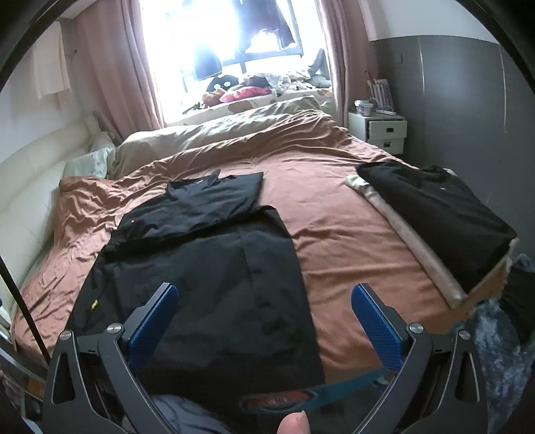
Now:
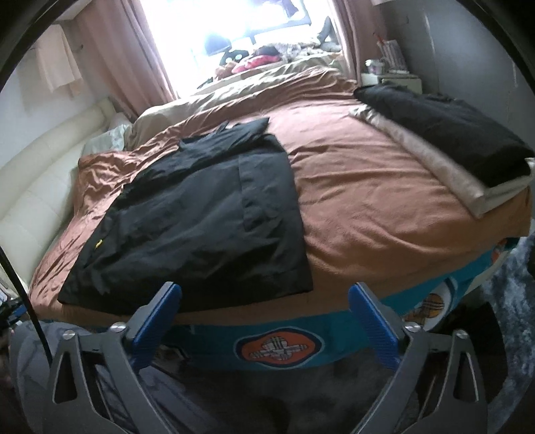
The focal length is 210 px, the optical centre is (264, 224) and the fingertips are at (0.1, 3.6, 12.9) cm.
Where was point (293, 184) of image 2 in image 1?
[302, 282]
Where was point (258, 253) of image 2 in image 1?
[279, 356]
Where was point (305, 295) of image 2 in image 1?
[316, 385]
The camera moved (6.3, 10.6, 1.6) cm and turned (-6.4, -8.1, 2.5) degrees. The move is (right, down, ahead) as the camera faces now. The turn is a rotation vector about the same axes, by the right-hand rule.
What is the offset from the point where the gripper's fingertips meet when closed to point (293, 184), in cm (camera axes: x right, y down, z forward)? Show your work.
In image 1: (302, 282)
Lens distortion: small
With the camera's turn undone = (302, 282) rotated by (6.4, 8.1, -2.5) degrees = (334, 257)
Disparity in y = 257 − 184 = 73 px
Pixels from centre = 257 − 224 = 33 px
Depth = (focal length × move down − pixels from centre × move ahead) ÷ disparity = (210 × 10.6 − 33 × 1.6) ÷ 73 = (2226 − 52.8) ÷ 73 = 2173.2 ÷ 73 = 29.8 cm
Right of the camera = (x − centre x) × depth ÷ focal length = (293 − 264) × 29.8 ÷ 210 = 4.1 cm
Down from the camera = (y − centre y) × depth ÷ focal length = (184 − 224) × 29.8 ÷ 210 = -5.7 cm
From the fingertips = (right, down, depth) − fingertips = (4.1, -5.7, 29.8) − (0.1, 3.6, 12.9) = (4.0, -9.3, 16.9) cm
If I closed now, would that point be between the fingertips? no
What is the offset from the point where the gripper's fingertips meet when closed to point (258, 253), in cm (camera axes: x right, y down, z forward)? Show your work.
In image 1: (279, 356)
Lens distortion: too large to triangulate
Depth ≈ 21.5 cm
Right of the camera = (x − centre x) × depth ÷ focal length = (258 − 264) × 21.5 ÷ 210 = -0.6 cm
Down from the camera = (y − centre y) × depth ÷ focal length = (253 − 224) × 21.5 ÷ 210 = 3.0 cm
From the fingertips = (right, down, depth) − fingertips = (-0.6, 3.0, 21.5) − (0.1, 3.6, 12.9) = (-0.7, -0.6, 8.6) cm
If I closed now, would that point be between the fingertips? no
